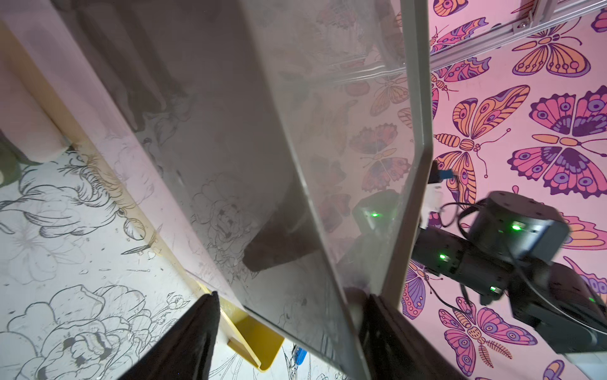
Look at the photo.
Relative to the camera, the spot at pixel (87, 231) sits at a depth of 6.9 in.
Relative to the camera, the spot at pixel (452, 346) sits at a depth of 25.5 in.
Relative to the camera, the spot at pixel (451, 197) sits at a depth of 25.4 in.
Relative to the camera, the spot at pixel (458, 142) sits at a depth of 24.8 in.
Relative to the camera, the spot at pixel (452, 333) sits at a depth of 25.4 in.
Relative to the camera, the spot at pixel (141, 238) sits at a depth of 8.0 in.
